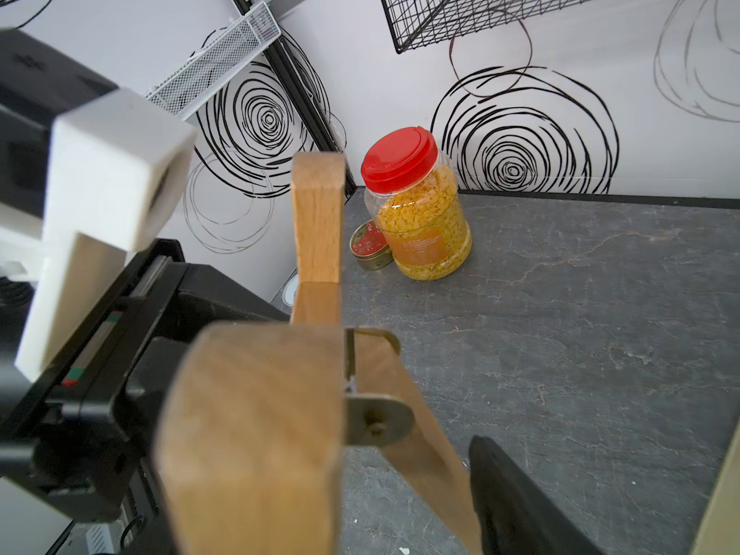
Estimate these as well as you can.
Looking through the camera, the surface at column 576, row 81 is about 17.1 in away.
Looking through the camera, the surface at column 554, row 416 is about 13.6 in away.
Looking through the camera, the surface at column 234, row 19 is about 23.3 in away.
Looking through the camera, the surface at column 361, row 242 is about 24.1 in away.
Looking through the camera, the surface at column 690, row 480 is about 11.0 in away.
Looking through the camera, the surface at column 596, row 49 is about 15.7 in away.
